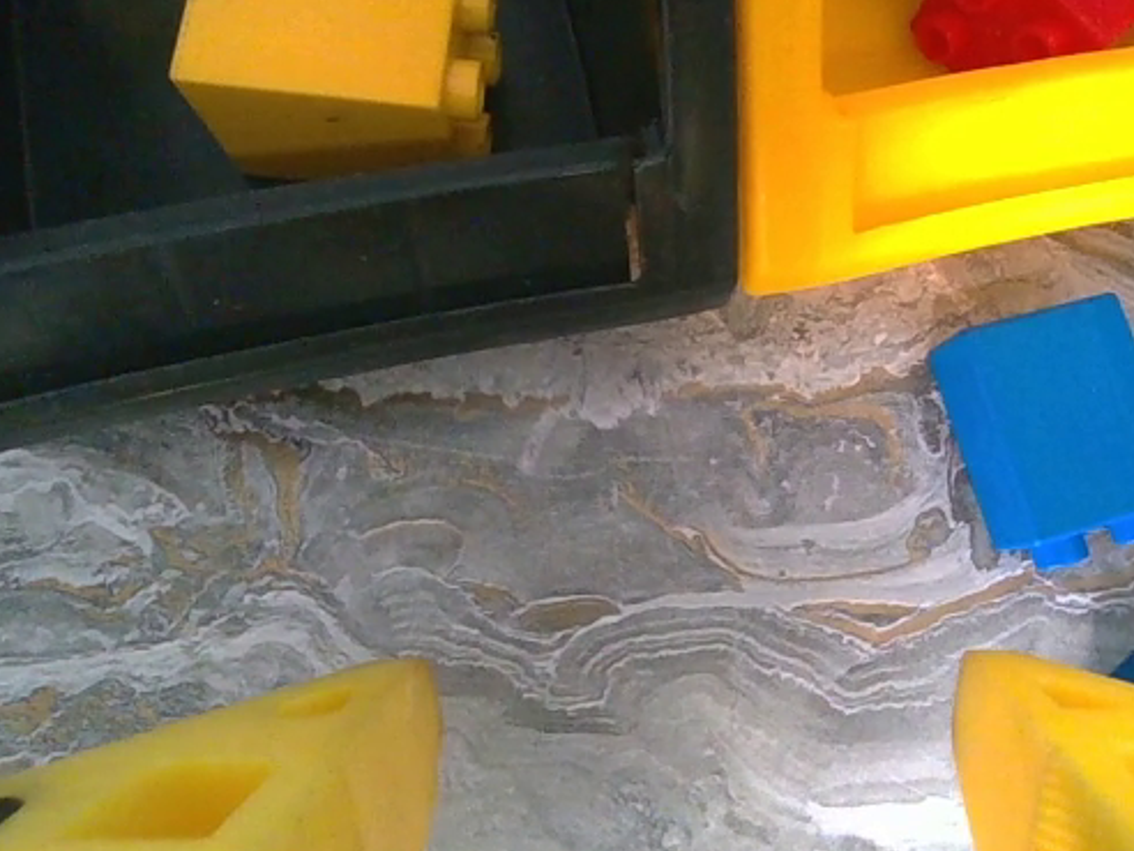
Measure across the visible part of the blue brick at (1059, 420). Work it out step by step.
True size ~ 3.8 cm
Edges: (1023, 316), (1097, 529)
Size in the image = sqrt((1097 - 1023)**2 + (529 - 316)**2) = 225 px
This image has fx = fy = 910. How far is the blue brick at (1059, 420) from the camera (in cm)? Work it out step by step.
Depth = focal length * true size / size in the image = 910 * 3.8 / 225 = 15.4 cm
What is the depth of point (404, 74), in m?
0.13
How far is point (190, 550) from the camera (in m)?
0.14
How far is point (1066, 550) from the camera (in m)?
0.15
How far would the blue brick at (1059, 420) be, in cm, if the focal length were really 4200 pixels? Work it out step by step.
Depth = focal length * true size / size in the image = 4200 * 3.8 / 225 = 70.9 cm
